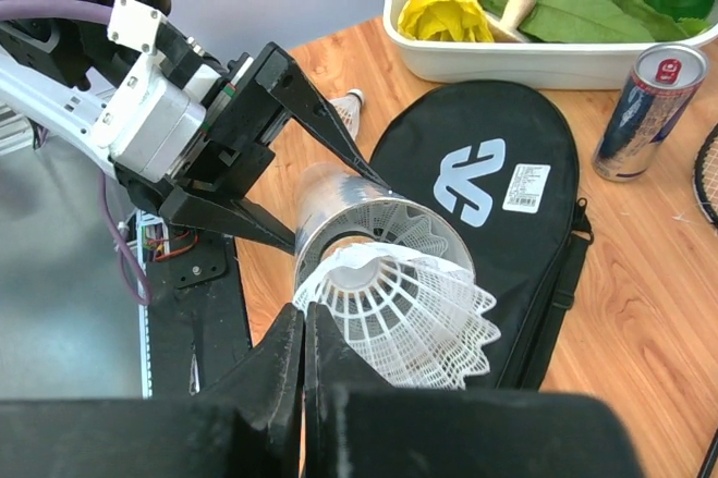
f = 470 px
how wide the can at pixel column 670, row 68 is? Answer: 5 cm
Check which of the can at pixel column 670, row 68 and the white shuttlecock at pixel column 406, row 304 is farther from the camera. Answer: The can
